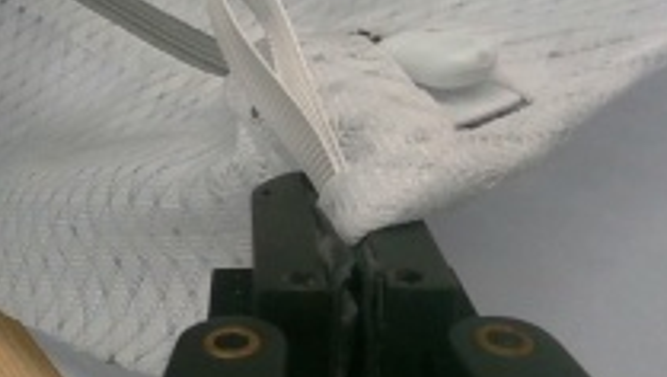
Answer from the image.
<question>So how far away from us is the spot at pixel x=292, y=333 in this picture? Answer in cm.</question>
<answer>7.8cm</answer>
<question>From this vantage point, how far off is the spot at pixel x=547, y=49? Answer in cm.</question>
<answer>15.2cm</answer>
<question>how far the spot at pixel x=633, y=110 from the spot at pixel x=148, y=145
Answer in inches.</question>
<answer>4.4in</answer>
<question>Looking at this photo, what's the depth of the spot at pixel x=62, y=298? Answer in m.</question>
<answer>0.161m</answer>
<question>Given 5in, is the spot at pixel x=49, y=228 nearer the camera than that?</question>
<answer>no</answer>
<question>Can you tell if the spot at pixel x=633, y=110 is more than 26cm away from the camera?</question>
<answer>no</answer>
